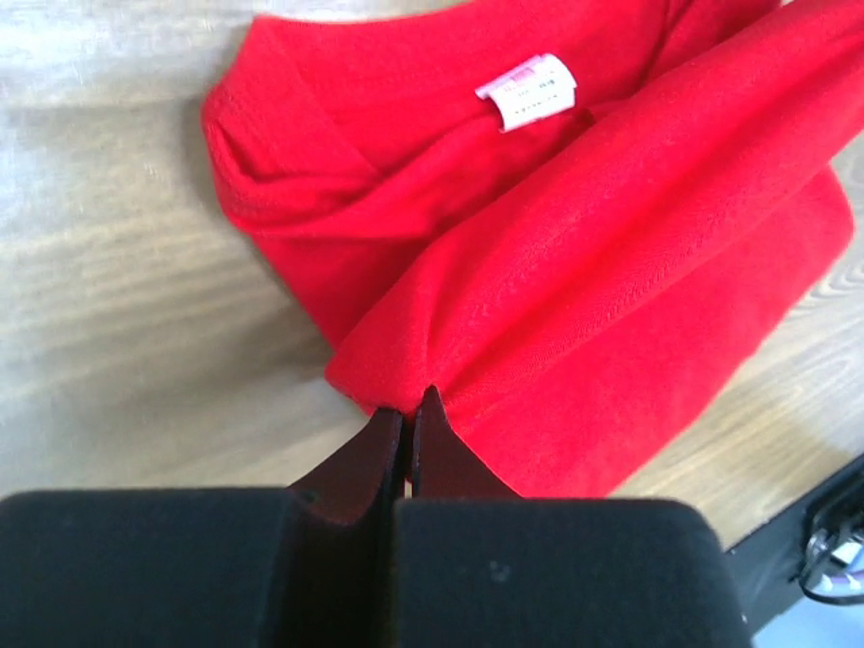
width of the white label near (537, 88) in scene: 19 mm
the white label near (537, 88)–the red cloth near (581, 269) distance: 61 mm
the red cloth depth value: 160 mm
